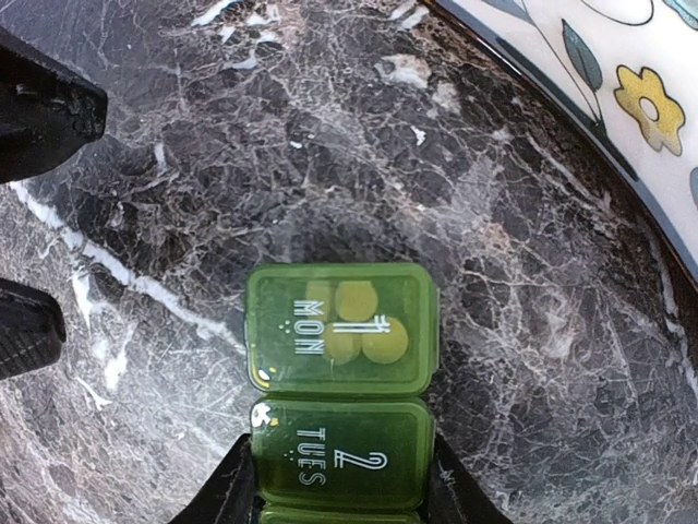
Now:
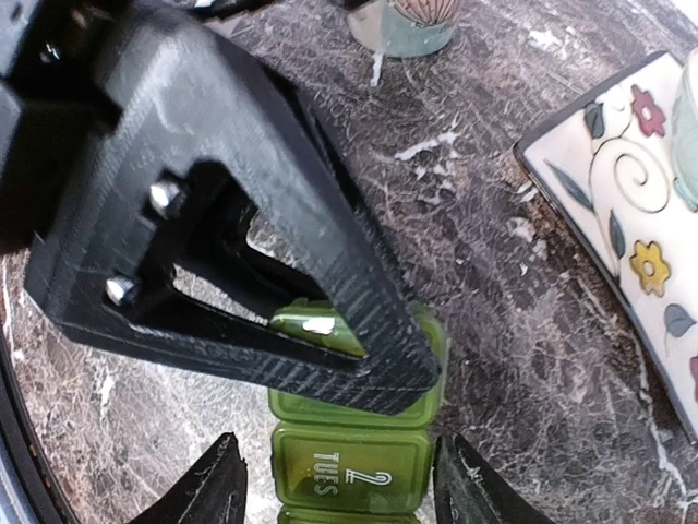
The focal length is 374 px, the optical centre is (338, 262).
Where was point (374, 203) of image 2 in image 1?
[163, 95]
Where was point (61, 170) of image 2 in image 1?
moved
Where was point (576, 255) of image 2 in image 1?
[517, 99]
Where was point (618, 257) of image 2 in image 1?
[593, 89]
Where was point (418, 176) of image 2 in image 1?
[224, 37]
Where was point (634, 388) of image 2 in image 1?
[656, 316]
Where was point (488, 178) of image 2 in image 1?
[336, 9]
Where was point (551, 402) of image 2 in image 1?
[511, 365]
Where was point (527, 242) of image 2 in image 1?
[419, 90]
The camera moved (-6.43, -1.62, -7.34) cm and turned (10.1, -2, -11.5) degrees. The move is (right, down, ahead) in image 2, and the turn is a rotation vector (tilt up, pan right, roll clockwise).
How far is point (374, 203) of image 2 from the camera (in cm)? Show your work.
Match in image 1: (163, 95)
Lens distortion: too large to triangulate
Estimated depth: about 19.6 cm
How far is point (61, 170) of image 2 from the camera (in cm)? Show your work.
Match in image 1: it moved, so can't triangulate
Estimated depth: about 5.0 cm
